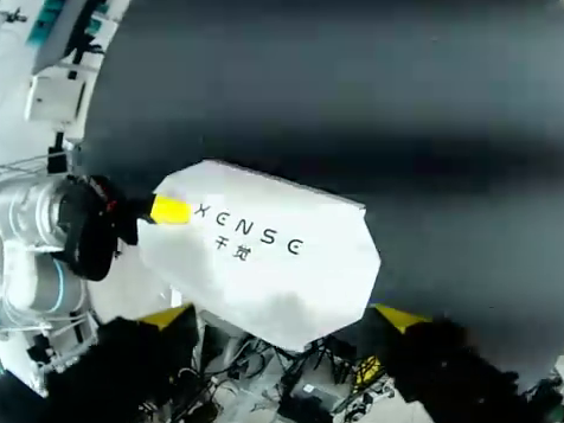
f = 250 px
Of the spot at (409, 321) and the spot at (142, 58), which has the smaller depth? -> The spot at (409, 321).
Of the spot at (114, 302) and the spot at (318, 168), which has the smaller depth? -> The spot at (318, 168).
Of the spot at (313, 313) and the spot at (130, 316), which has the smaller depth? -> The spot at (313, 313).
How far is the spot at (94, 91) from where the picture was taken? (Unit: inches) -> 17.9 inches.
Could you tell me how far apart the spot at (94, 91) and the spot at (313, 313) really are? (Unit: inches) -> 27.7 inches.
